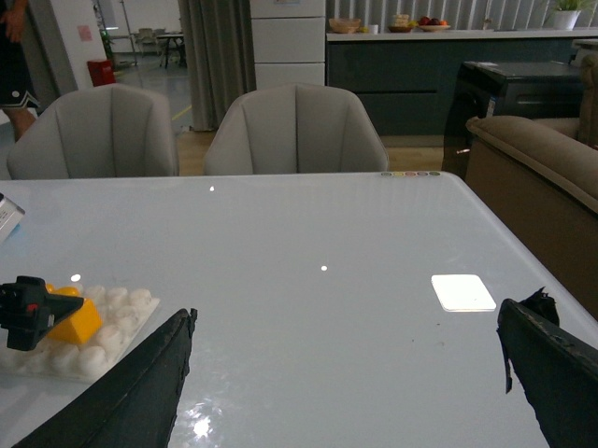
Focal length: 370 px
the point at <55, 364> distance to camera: 37 centimetres
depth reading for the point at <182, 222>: 69 centimetres
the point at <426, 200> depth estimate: 76 centimetres
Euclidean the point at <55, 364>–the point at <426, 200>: 67 centimetres
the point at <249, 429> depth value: 35 centimetres
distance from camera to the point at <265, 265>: 57 centimetres
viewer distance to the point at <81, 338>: 38 centimetres
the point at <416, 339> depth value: 44 centimetres
